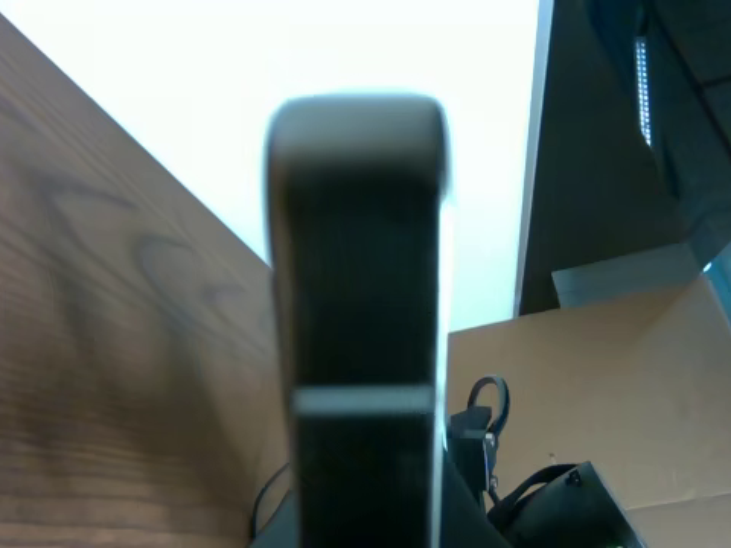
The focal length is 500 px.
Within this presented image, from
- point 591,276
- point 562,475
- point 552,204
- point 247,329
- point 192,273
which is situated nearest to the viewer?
point 562,475

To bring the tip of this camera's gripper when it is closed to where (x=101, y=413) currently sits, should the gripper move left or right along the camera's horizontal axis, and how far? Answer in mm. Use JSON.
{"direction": "left", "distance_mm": 181}

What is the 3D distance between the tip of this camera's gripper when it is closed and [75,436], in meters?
0.293

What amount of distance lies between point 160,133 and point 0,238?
0.191 metres

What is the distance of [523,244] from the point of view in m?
0.778

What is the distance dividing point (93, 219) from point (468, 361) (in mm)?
866

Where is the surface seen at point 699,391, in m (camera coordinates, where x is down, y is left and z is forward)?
(0.236, -0.669, 0.948)

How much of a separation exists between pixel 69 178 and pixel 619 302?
1.040 metres

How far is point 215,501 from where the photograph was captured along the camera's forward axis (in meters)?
0.448

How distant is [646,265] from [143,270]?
3.493ft

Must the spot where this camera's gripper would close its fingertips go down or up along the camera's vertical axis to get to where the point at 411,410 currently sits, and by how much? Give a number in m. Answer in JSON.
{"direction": "up", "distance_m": 0.020}

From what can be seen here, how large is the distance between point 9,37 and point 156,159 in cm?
15.9

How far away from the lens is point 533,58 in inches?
16.68

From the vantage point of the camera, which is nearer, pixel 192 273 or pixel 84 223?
pixel 84 223

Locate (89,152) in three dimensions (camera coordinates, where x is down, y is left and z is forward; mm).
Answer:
(-93, 212, 389)

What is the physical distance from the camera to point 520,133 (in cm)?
51.7

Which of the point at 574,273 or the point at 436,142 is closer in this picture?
the point at 436,142

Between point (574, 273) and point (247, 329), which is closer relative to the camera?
point (247, 329)

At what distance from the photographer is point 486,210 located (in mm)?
660

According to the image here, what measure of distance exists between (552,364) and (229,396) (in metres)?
0.753

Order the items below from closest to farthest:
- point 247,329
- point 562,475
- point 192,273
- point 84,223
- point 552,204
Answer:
point 562,475 → point 84,223 → point 192,273 → point 247,329 → point 552,204

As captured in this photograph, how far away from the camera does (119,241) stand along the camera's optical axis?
0.402 meters

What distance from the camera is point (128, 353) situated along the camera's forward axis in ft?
1.249

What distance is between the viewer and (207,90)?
0.402 meters

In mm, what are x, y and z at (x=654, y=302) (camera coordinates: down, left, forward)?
(61, -624, 1033)

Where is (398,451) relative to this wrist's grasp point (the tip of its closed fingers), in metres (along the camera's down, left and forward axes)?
(-0.015, 0.001, -0.042)

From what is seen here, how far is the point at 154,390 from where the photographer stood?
0.401 meters
